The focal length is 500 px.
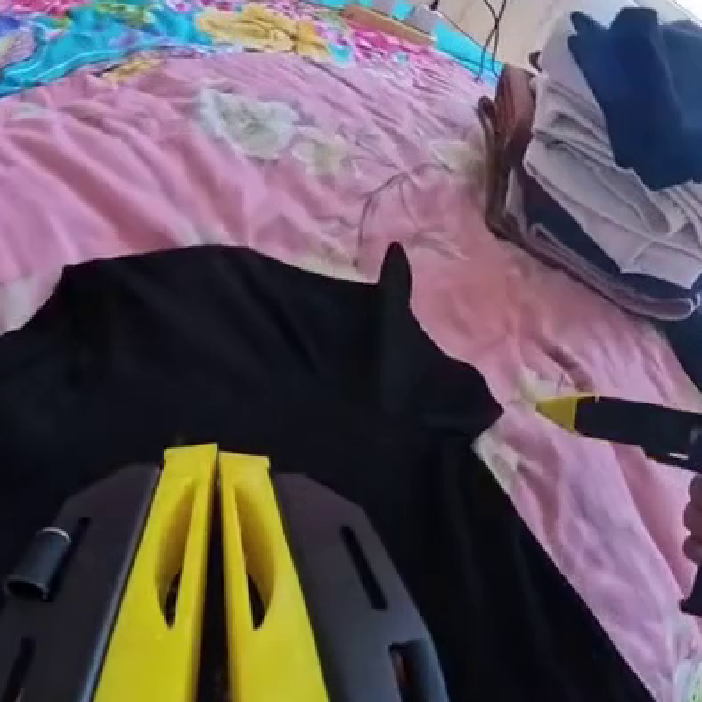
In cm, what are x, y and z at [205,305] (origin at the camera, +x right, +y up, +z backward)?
(-9.8, 3.3, -33.7)

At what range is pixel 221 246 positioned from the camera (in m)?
0.366

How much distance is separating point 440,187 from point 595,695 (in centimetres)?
52.0

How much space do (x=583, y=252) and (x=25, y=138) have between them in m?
0.612

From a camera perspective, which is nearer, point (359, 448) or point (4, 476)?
point (4, 476)

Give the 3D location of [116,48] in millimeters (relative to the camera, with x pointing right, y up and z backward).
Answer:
(-285, 425, -575)

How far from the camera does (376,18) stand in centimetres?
99.2

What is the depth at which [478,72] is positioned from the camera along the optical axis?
1019 millimetres

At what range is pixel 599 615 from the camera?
1.105ft

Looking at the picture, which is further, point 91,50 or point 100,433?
point 91,50

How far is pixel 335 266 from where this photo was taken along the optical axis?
43.8 cm

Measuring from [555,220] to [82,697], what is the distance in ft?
2.092

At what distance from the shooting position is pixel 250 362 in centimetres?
32.9

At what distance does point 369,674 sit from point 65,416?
0.257m

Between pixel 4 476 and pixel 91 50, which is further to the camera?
pixel 91 50

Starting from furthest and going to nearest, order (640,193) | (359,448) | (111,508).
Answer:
(640,193) > (359,448) > (111,508)

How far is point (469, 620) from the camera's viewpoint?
28.4 cm

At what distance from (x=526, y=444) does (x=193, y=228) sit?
1.040 feet

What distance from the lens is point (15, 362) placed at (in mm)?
265

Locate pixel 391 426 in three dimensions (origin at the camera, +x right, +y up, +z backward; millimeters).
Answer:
(28, -50, -340)

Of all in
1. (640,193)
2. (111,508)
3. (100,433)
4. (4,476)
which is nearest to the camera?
(111,508)

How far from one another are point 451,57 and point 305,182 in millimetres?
772

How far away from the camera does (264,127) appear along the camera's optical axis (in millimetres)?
511
